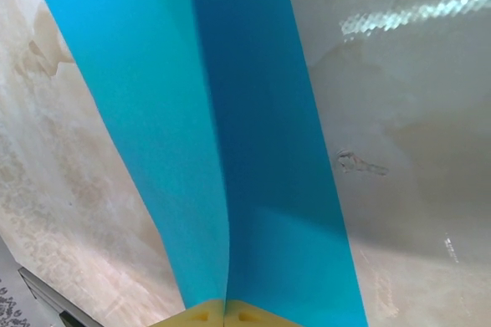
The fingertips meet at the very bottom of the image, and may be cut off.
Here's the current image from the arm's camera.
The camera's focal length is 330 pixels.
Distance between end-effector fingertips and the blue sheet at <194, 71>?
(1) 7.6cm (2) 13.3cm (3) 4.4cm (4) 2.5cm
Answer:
1
